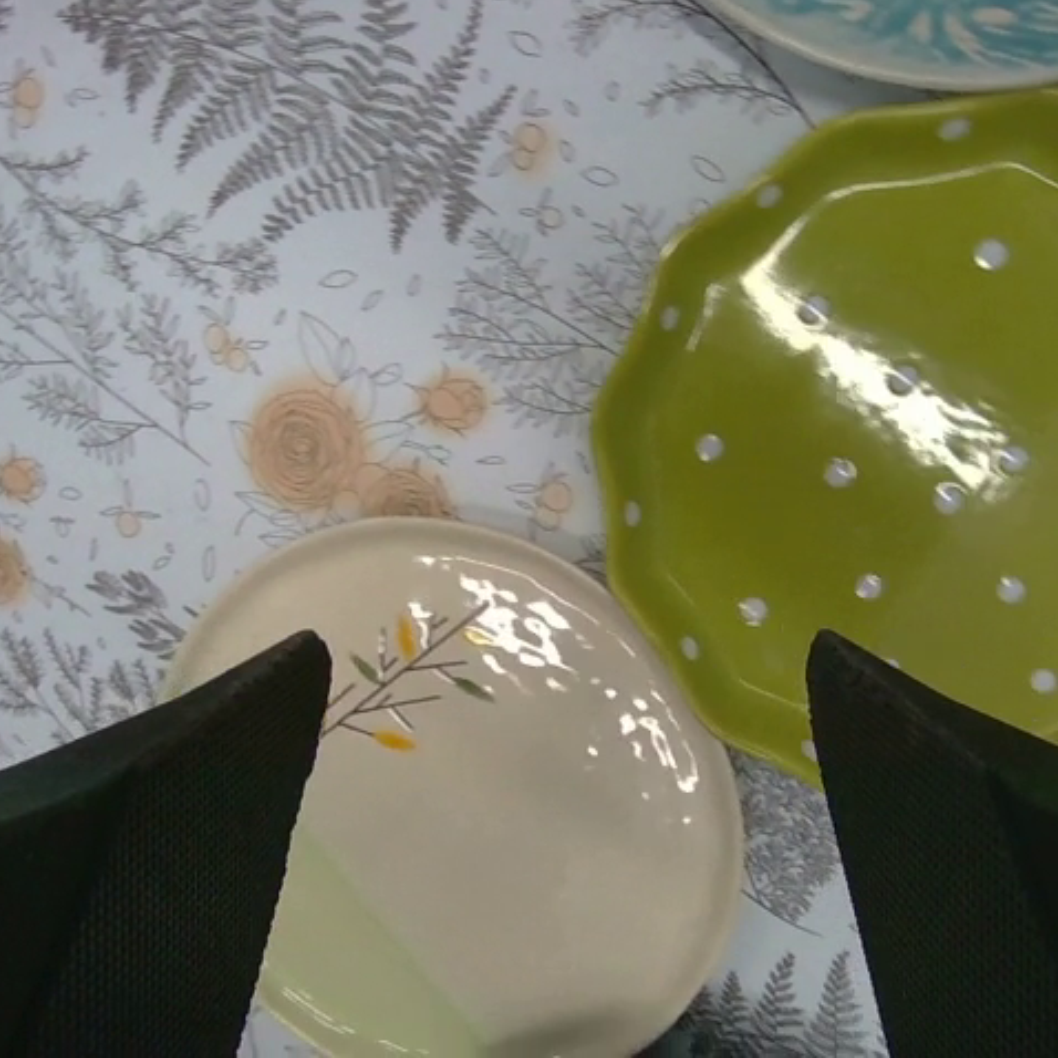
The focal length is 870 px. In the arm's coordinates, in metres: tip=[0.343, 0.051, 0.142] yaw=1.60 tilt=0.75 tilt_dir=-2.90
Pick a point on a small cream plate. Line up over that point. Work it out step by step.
Small cream plate: at (519, 842)
Where the gripper would land: (644, 547)
Offset right in the image: about -0.044 m
Offset up in the image: about -0.105 m
Image right, in the arm's axes = (cos(yaw), sin(yaw)) = (cos(1.60), sin(1.60)) = (-0.029, 1.000)
Image up, in the arm's axes = (-sin(yaw), cos(yaw)) = (-1.000, -0.029)
Move = offset right * image right + offset up * image up = -0.044 * (-0.029, 1.000) + (-0.105) * (-1.000, -0.029) = (0.106, -0.041) m
Goal = tip + move = (0.343, 0.051) + (0.106, -0.041) = (0.449, 0.010) m
Length of the move = sqrt(0.106^2 + (-0.041)^2) = 0.114 m
Lined up before moving (within 0.02 m)? 0.114 >= 0.02, so no
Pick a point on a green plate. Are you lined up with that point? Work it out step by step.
Green plate: at (932, 406)
Where the gripper would land: (644, 547)
Offset right in the image: about 0.080 m
Offset up in the image: about 0.041 m
Image right, in the arm's axes = (cos(yaw), sin(yaw)) = (cos(1.60), sin(1.60)) = (-0.029, 1.000)
Image up, in the arm's axes = (-sin(yaw), cos(yaw)) = (-1.000, -0.029)
Move = offset right * image right + offset up * image up = 0.080 * (-0.029, 1.000) + 0.041 * (-1.000, -0.029) = (-0.043, 0.079) m
Goal = tip + move = (0.343, 0.051) + (-0.043, 0.079) = (0.300, 0.130) m
Length of the move = sqrt((-0.043)^2 + 0.079^2) = 0.090 m
Lined up (within 0.02 m)? 0.090 >= 0.02, so no
